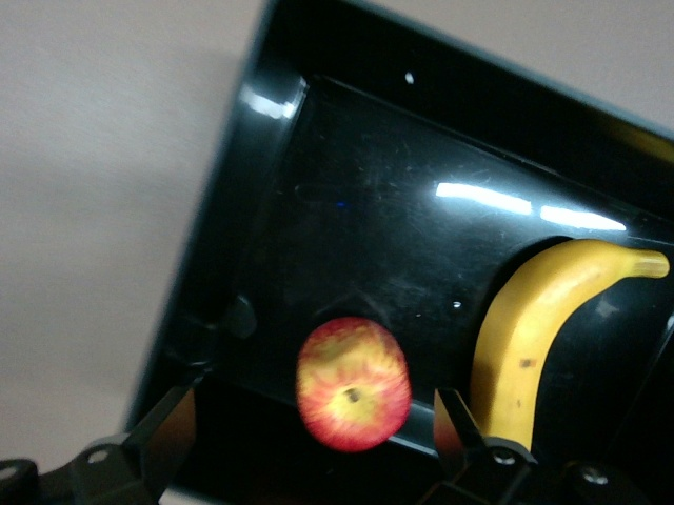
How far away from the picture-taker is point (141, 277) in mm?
284

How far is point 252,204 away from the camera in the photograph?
0.26 metres

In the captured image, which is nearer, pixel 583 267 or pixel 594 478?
pixel 594 478

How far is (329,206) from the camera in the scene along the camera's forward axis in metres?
0.27

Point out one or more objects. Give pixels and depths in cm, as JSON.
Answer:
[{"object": "banana", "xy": [527, 326], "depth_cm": 24.3}, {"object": "apple", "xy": [353, 384], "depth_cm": 22.1}]

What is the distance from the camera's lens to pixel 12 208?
277mm

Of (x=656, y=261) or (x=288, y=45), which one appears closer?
(x=288, y=45)

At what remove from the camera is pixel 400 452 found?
29.4 centimetres

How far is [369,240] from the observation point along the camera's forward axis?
276 millimetres

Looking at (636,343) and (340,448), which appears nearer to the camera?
(340,448)

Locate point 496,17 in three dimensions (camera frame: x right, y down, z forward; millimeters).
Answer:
(99, -152, 256)

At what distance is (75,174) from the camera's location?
0.27 meters

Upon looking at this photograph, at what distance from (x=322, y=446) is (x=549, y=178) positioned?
23.6cm

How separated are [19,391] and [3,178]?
15.5 centimetres

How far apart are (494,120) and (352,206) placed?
10.0cm

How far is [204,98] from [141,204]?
0.273ft

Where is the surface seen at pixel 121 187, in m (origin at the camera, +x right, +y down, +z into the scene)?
(-0.148, -0.047, 0.274)

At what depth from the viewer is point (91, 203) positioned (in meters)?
0.28
